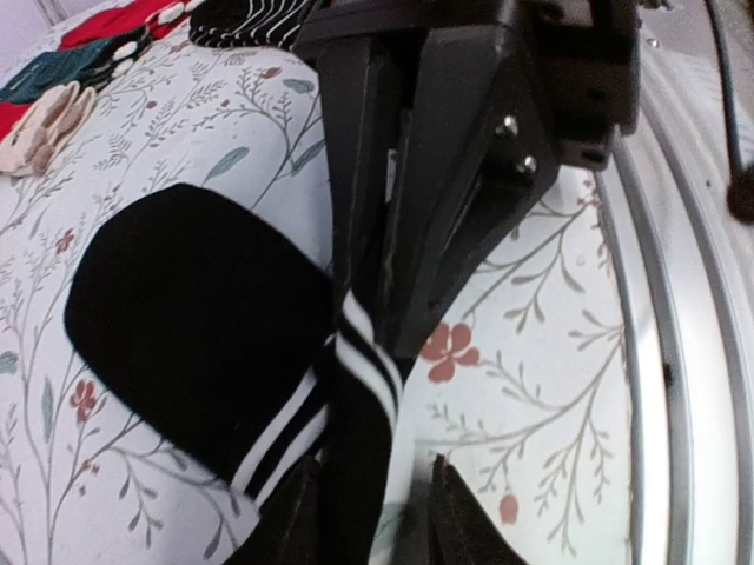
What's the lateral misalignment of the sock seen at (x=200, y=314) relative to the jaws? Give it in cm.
left by 5.6
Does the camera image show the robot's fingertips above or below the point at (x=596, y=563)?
above
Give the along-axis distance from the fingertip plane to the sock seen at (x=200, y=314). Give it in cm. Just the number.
4.1
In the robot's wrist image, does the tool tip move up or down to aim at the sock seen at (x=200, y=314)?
up
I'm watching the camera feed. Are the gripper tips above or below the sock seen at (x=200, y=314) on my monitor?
below
